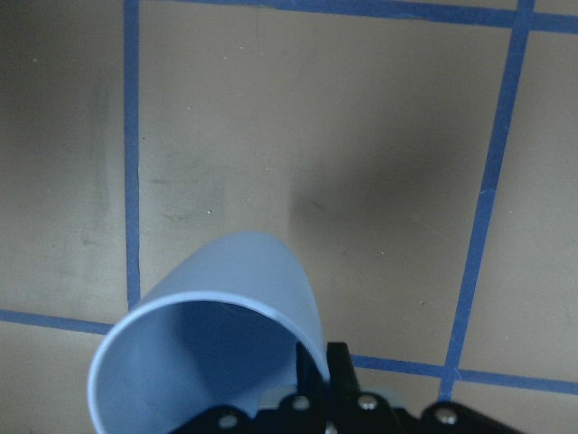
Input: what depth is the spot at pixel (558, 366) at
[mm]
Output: 296
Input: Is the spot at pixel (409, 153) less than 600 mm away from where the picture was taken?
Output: yes
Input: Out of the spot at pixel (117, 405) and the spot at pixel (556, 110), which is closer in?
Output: spot at pixel (117, 405)
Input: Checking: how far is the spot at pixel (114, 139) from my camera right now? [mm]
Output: 281
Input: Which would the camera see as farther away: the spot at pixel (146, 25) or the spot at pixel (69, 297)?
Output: spot at pixel (69, 297)
